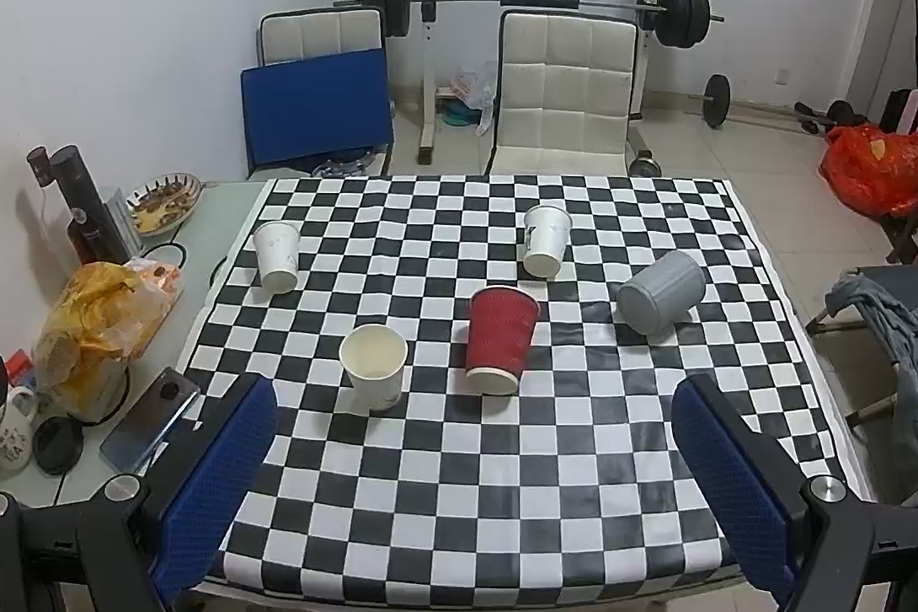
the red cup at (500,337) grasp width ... 77 millimetres.
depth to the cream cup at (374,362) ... 564 millimetres.
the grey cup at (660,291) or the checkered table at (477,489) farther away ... The grey cup.
